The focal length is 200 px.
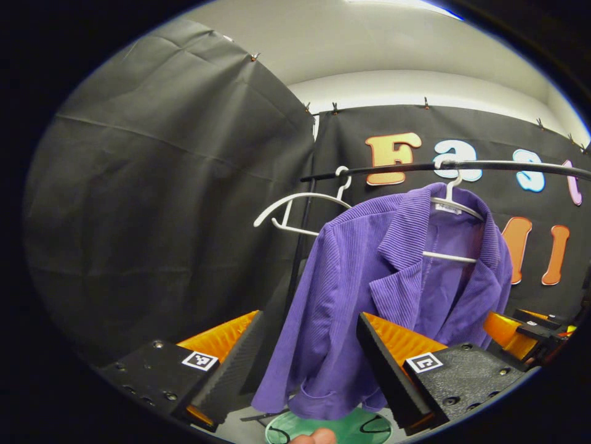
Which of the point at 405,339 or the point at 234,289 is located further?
the point at 234,289

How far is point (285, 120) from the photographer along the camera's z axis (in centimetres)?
81.5

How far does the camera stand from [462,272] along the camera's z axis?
9.04 inches

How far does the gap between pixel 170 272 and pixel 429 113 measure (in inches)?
50.88

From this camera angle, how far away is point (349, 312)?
0.761 ft

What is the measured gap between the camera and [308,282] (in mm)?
262

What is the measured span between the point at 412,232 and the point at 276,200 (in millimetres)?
661

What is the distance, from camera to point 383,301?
8.59 inches

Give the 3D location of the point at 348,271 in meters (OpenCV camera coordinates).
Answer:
(0.070, 0.074, 0.247)

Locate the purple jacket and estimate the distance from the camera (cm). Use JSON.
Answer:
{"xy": [389, 290], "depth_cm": 22.1}

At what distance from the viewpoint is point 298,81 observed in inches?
65.96

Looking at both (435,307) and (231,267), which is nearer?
(435,307)

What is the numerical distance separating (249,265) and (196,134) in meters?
0.556

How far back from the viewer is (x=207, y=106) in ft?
1.567

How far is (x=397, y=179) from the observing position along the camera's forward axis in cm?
70.5

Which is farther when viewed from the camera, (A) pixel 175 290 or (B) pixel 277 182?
(B) pixel 277 182

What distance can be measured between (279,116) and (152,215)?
699 mm

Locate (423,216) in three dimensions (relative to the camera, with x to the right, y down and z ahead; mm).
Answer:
(171, -9, 225)

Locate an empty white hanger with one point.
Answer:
(292,197)
